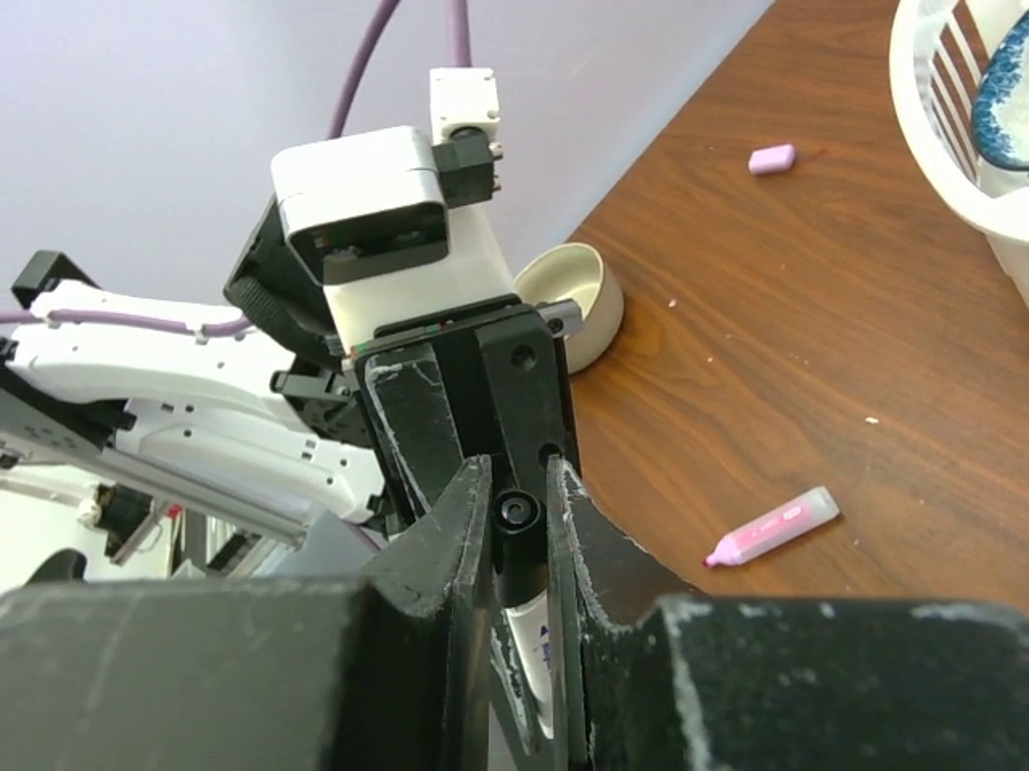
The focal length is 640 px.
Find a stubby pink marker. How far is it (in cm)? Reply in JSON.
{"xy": [812, 509], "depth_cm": 42.3}
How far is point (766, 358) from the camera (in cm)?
51.9
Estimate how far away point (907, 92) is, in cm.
34.4
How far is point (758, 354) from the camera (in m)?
0.53
